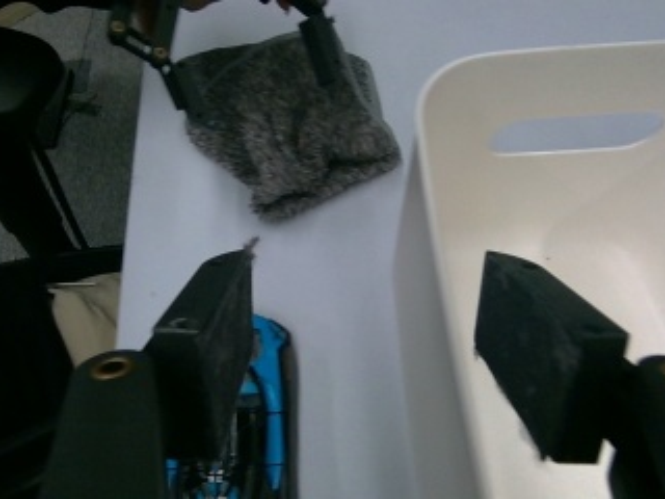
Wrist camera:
1. Pixel (x=491, y=273) is how far from the camera? In mm, please. Return JSON.
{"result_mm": 94}
2. In the actual world, pixel (x=622, y=462) is how far from pixel (x=77, y=57)? In mm, please. Return JSON.
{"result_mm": 1666}
3. Could you estimate how far pixel (x=339, y=450) is from the camera? In mm, please. Return JSON.
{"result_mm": 249}
4. What is the distance between the camera and pixel (x=285, y=179)? In mm, please. Return JSON.
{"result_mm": 284}
5. Which is at a greater distance from the camera, pixel (x=36, y=329) or pixel (x=622, y=462)? Return JSON.
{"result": "pixel (x=36, y=329)"}
6. What is the distance between the camera and pixel (x=77, y=57)? In mm, please. Return JSON.
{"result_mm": 1368}
